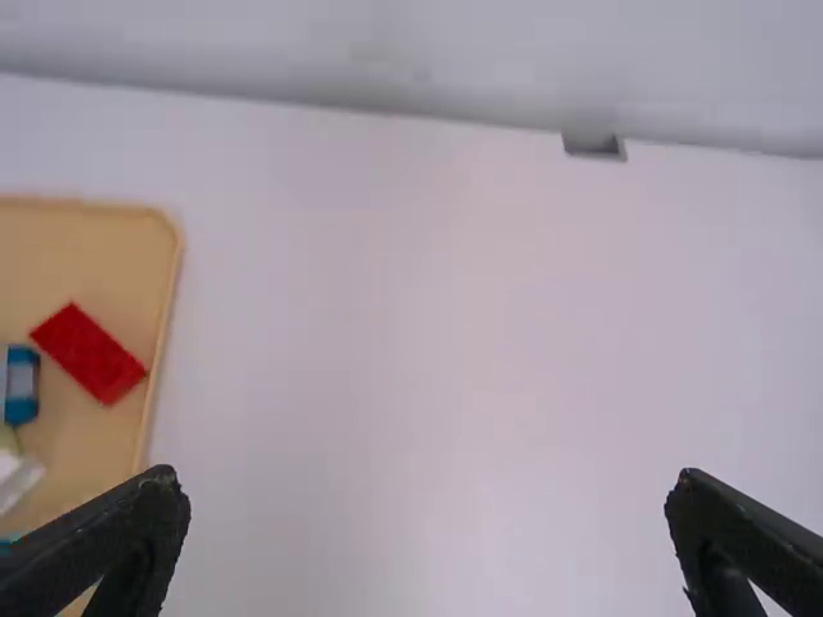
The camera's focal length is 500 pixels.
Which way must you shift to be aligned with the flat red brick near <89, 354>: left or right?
Looks like left.

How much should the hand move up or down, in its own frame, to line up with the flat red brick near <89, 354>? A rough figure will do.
It's 8 centimetres down in the gripper's frame.

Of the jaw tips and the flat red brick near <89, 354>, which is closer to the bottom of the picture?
The jaw tips are closer to the bottom edge than the flat red brick near <89, 354>.

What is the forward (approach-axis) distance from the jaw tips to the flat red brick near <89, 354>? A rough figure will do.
19 centimetres more.

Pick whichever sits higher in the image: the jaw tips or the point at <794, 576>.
In the image, the jaw tips appear higher than the point at <794, 576>.

